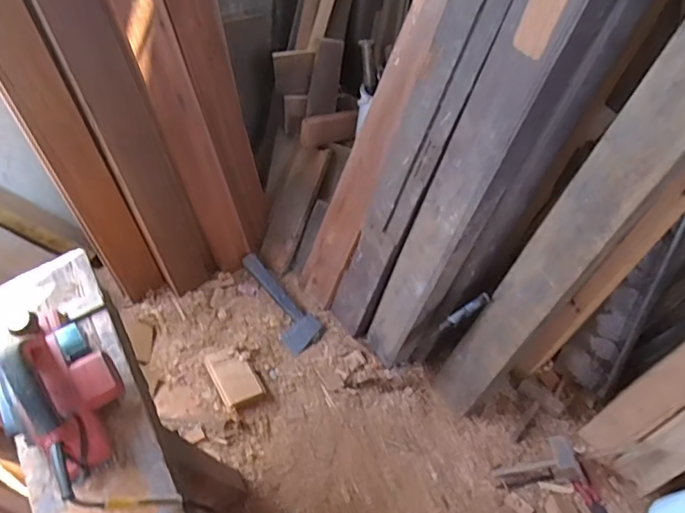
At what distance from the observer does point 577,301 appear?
1264 mm

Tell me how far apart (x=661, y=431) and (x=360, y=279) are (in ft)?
2.504

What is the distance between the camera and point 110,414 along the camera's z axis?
0.815 meters

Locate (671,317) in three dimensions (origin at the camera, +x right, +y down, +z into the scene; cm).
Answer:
(82.9, 15.3, 136.3)

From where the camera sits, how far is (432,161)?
109.5 cm

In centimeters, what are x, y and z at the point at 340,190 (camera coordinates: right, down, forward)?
(-0.6, -16.6, 136.7)

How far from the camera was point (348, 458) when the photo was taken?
1344 mm

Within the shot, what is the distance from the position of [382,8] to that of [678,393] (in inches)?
48.90

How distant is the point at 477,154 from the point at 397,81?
0.316 m

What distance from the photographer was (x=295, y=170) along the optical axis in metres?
1.620

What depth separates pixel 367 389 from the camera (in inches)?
56.52

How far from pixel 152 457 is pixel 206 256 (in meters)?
0.849

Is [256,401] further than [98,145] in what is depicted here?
Yes

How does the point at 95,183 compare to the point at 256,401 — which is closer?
the point at 95,183

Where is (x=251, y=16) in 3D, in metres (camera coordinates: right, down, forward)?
(-0.282, -0.742, 1.676)

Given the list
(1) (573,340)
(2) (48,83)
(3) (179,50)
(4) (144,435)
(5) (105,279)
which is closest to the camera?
(4) (144,435)

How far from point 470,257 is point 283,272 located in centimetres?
65.8

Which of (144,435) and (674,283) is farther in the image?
(674,283)

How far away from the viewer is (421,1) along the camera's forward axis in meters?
1.081

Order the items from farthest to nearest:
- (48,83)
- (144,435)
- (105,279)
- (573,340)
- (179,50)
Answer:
(105,279) > (573,340) > (179,50) > (48,83) > (144,435)

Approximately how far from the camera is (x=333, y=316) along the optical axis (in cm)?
153.8

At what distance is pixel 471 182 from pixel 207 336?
0.862 meters

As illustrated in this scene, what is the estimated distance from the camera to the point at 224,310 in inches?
60.68
